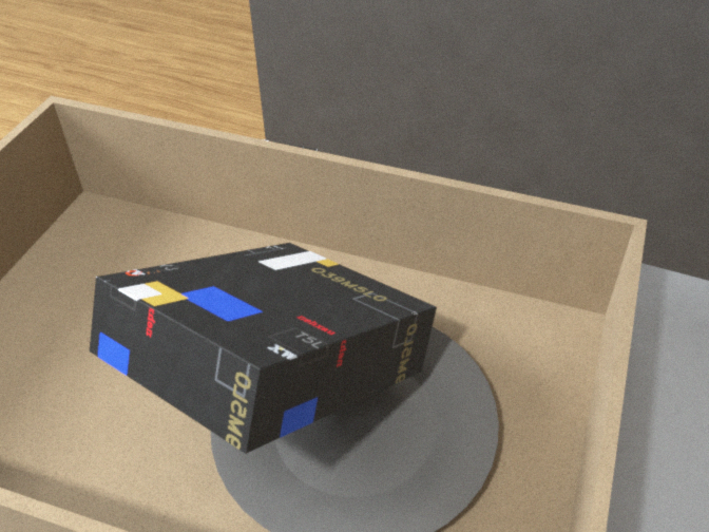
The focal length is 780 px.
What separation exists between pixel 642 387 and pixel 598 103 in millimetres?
526

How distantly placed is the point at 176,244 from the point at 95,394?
194 mm

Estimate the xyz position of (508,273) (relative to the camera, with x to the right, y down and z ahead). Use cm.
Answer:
(14.9, 0.8, 75.3)

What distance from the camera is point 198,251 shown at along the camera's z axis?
0.82 meters

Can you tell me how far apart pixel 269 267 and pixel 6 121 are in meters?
2.25

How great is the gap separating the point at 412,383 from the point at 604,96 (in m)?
0.59

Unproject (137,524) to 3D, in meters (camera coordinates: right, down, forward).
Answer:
(-0.167, 0.198, 0.606)

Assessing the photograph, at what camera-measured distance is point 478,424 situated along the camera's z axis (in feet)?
2.12

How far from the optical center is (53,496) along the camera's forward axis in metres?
0.62

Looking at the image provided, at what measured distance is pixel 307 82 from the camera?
1268mm

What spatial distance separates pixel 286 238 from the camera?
32.55 inches

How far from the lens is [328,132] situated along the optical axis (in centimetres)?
132.1

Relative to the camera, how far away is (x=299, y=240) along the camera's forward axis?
82.2 centimetres

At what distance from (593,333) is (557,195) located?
20.72 inches

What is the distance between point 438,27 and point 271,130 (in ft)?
1.27

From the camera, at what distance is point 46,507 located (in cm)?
49.0

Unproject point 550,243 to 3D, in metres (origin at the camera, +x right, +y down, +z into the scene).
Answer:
(0.179, -0.021, 0.709)

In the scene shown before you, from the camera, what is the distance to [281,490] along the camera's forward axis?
0.61 m
